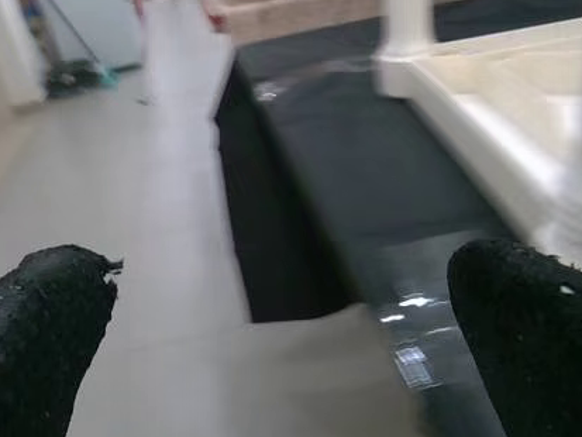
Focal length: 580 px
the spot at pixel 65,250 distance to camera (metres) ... 0.089
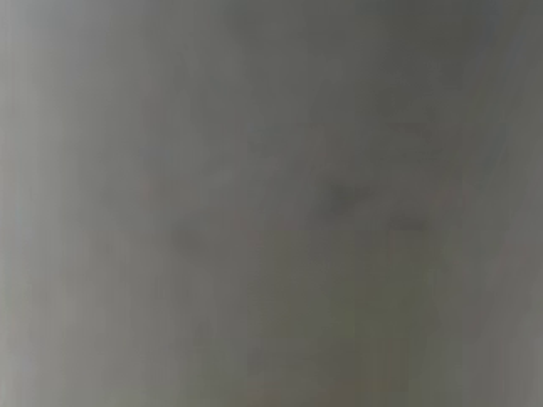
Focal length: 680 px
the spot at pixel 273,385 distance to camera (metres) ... 0.049
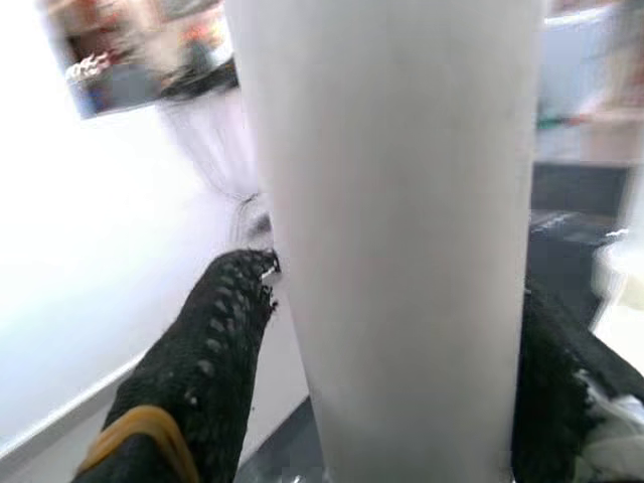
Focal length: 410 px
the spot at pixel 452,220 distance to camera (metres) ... 0.051
